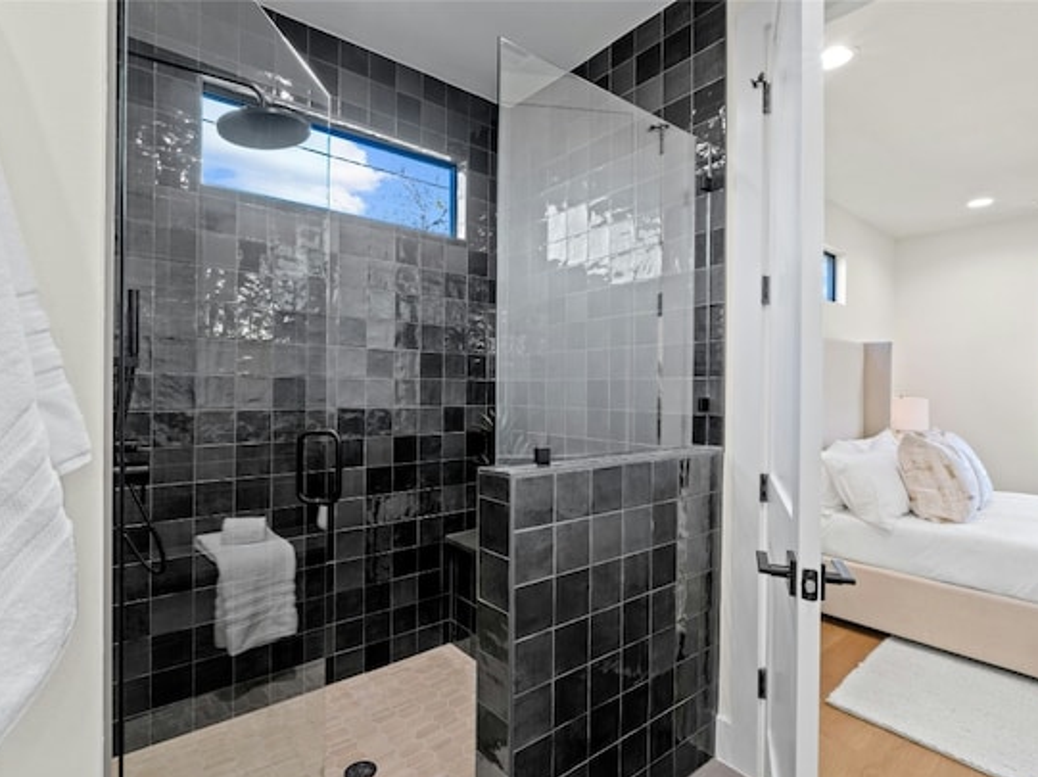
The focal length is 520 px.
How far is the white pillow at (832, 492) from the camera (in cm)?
324.0
